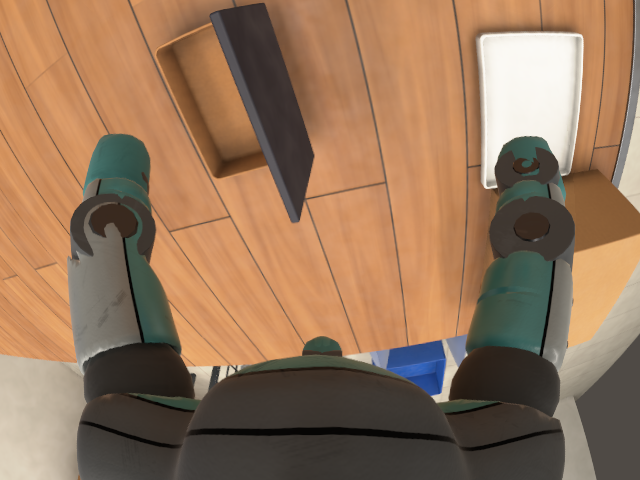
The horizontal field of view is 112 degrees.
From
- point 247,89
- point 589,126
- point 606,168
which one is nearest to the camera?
point 247,89

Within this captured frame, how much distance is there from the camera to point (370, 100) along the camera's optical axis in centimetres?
36.7

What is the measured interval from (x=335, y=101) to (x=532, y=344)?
0.369m

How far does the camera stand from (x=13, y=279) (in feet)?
2.082

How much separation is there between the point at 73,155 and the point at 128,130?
0.128 metres

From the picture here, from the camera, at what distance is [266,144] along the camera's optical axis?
22.9cm

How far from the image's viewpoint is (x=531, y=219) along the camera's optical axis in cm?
6.9

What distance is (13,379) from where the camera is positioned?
255.2 centimetres

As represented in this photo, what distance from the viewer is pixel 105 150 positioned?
8.4cm

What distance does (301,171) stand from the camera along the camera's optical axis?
302 mm

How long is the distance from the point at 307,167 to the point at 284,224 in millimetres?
186

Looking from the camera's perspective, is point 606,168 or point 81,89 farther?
point 606,168

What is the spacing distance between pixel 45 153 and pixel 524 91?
2.398ft

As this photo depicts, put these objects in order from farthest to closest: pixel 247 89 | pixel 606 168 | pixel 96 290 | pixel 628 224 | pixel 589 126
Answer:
pixel 606 168
pixel 589 126
pixel 628 224
pixel 247 89
pixel 96 290

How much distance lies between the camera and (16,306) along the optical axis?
2.407 ft

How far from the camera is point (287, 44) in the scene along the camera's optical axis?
0.322 m

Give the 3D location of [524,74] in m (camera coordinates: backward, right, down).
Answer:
(-0.321, 0.260, -0.211)

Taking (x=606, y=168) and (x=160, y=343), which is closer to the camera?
(x=160, y=343)

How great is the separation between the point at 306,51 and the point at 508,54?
9.72 inches

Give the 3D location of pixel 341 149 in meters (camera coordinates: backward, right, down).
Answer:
(-0.413, 0.028, -0.118)

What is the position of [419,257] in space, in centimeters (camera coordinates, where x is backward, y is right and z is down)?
(-54.3, 17.1, 3.0)

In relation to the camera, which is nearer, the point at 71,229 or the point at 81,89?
the point at 71,229

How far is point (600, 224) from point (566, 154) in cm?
12.6
